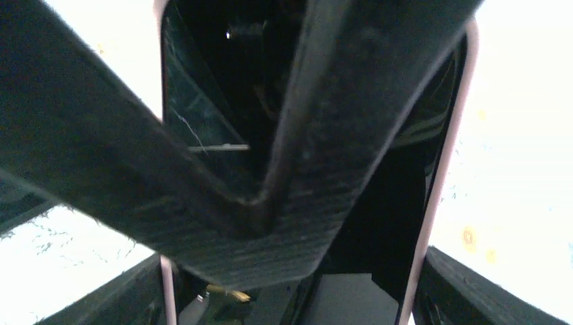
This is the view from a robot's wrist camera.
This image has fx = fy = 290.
Checking: how far is point (123, 19) from my camera right now?
A. 213 mm
B. 317 mm

A.

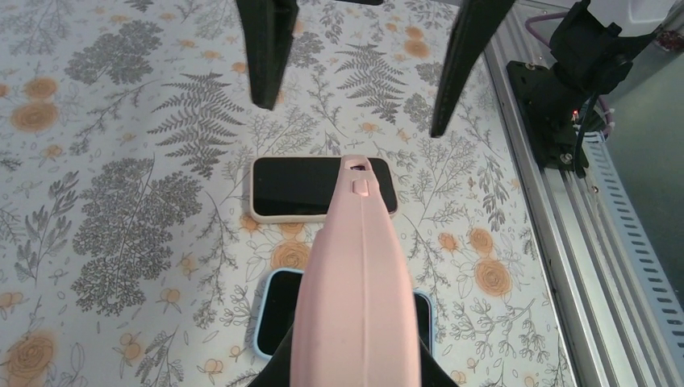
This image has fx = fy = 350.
Checking: how far is point (304, 83) from my camera right now?
A. 771 mm
B. 264 mm
C. 154 mm
D. 451 mm

D.

